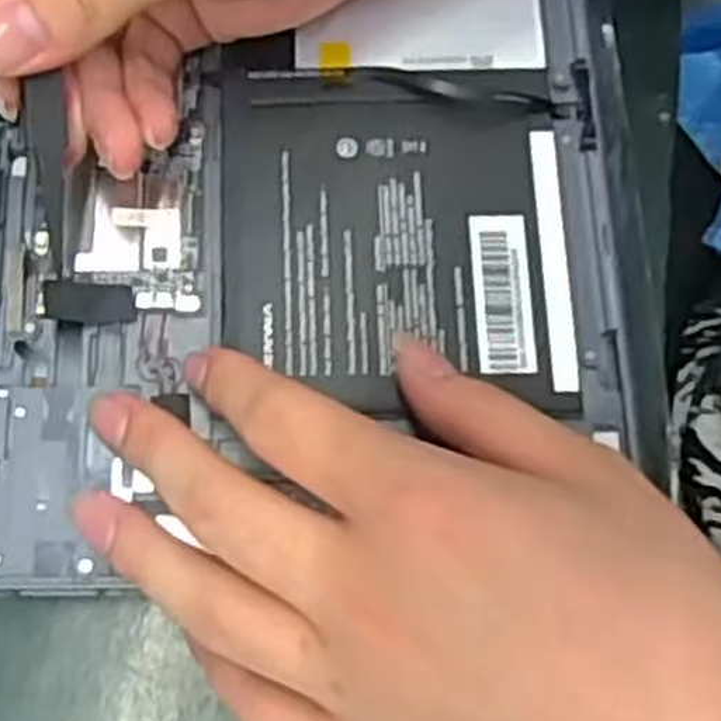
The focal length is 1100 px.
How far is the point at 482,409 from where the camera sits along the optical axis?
0.857 feet

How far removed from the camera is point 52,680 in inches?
11.24

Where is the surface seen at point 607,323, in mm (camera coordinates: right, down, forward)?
(63, -10, 293)

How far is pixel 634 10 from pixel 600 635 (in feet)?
0.655

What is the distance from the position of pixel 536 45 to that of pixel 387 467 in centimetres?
14.8

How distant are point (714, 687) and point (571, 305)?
109 millimetres

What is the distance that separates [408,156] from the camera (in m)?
0.302

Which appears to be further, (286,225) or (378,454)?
(286,225)

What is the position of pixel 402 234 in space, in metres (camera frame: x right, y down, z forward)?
(0.011, -0.034, 0.296)

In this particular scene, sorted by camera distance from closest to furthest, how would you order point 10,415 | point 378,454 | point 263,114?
point 378,454 < point 10,415 < point 263,114

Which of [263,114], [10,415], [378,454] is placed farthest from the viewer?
[263,114]

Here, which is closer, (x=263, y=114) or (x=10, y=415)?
(x=10, y=415)

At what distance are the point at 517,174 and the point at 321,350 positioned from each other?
0.073m

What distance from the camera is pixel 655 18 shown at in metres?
0.338

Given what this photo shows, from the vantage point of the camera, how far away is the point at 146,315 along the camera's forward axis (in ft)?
0.935

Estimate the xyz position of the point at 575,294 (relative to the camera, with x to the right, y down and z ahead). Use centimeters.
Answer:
(5.5, -1.8, 29.4)

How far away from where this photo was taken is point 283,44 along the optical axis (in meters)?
0.302

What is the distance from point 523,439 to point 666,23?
156 millimetres

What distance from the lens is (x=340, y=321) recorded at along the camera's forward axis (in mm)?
288

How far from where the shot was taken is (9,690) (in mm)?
284

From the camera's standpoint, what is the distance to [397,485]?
0.222 m

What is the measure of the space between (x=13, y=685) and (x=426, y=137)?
0.600ft
